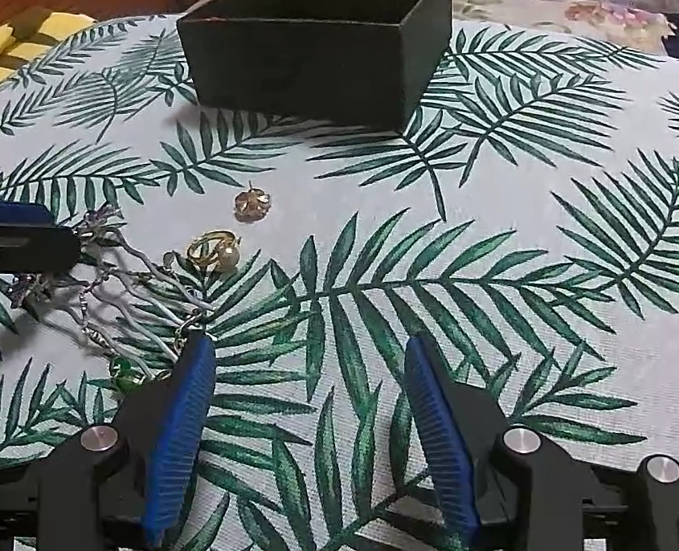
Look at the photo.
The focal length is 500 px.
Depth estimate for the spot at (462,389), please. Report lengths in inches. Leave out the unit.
3.8
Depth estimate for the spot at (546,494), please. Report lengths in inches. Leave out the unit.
2.6
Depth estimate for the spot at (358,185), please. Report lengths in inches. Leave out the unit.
8.4
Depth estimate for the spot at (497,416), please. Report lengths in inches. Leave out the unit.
3.5
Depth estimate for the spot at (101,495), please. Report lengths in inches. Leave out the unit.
2.6
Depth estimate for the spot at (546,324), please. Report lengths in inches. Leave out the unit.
6.2
